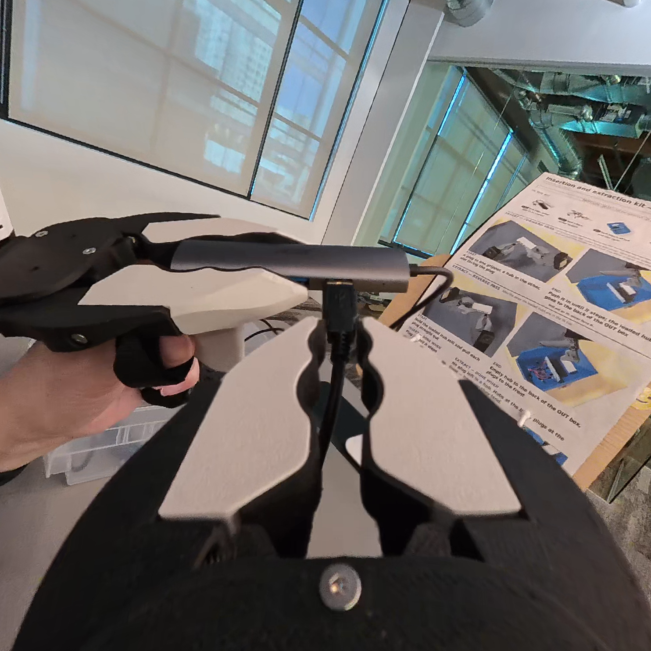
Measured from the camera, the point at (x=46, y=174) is 90 in away.
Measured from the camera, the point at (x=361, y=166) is 136 in away.
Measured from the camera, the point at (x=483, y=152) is 192 in away.
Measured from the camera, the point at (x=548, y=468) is 3 in away.
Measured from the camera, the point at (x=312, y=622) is 2 in away.
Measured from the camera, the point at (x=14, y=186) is 87 in away.
